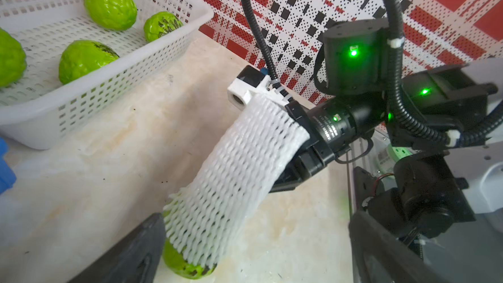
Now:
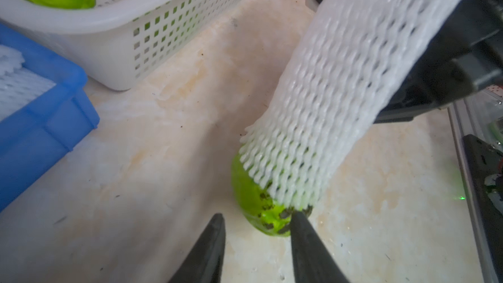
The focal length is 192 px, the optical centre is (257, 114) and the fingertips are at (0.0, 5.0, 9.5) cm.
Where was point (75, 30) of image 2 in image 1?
[0, 122]
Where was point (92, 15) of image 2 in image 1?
[18, 109]
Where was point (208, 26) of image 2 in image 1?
[143, 83]
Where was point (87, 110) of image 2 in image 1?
[3, 174]
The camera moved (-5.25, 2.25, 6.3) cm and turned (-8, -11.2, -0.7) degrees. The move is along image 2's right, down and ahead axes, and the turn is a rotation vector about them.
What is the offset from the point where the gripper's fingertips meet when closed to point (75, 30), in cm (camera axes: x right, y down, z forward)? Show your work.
In image 1: (0, 122)
Lens distortion: small, but non-square pixels can throw off triangulation
Depth by eye ~ 9.4 cm
Right of the camera ~ -9.0 cm
Down from the camera ~ -3.9 cm
From the fingertips = (right, down, depth) - fingertips = (-9.0, -3.9, 9.4) - (0.0, 5.0, 9.5) = (-9.0, -8.9, -0.1) cm
Between the fingers? no
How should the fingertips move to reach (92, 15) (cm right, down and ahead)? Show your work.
In image 1: (18, 109)
Lens distortion: small
With the camera's turn undone = (18, 109) rotated by (8, 11.2, 0.7) degrees = (94, 83)
Disparity in y = 83 - 15 = 68 px
Pixels from centre = 83 - 114 = -31 px
Depth = (focal length * move down - pixels from centre * move ahead) / disparity = (192 * 2.25 - (-31) * 6.3) / 68 = (432 - (-195.3)) / 68 = 627.3 / 68 = 9.2 cm
Right of the camera ~ -7.9 cm
Down from the camera ~ -4.5 cm
From the fingertips = (right, down, depth) - fingertips = (-7.9, -4.5, 9.2) - (0.0, 5.0, 9.5) = (-7.9, -9.5, -0.3) cm
Between the fingers? no
